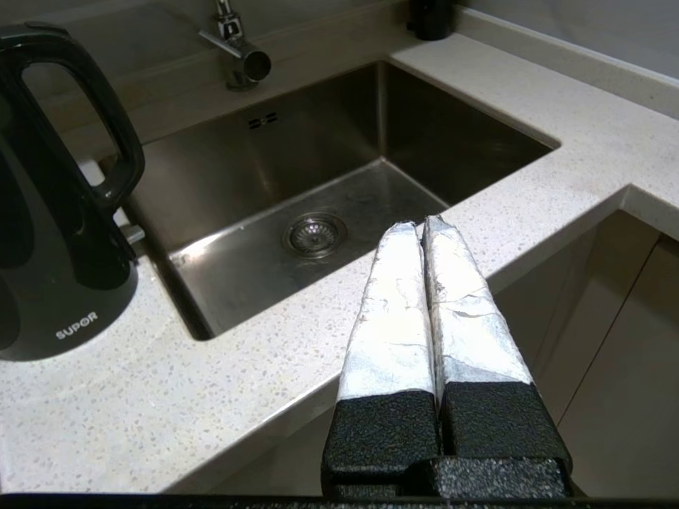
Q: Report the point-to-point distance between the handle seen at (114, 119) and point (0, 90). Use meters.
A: 0.088
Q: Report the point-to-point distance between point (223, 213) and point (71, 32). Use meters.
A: 0.318
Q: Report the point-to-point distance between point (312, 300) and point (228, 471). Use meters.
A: 0.155
